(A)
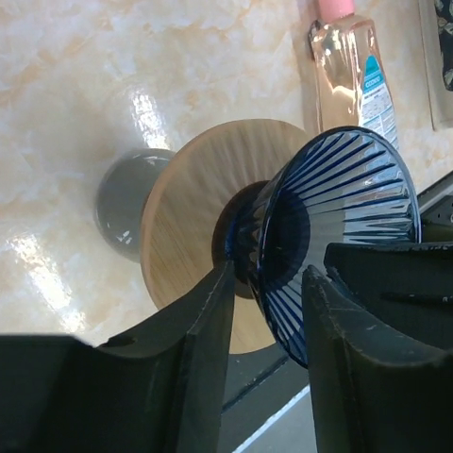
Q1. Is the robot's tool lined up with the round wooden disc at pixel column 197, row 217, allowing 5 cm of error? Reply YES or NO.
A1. YES

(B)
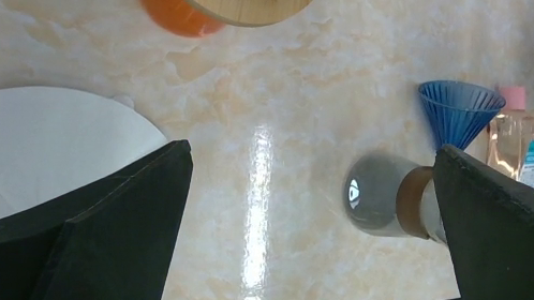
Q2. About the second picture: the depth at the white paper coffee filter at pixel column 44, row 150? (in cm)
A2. 31.6

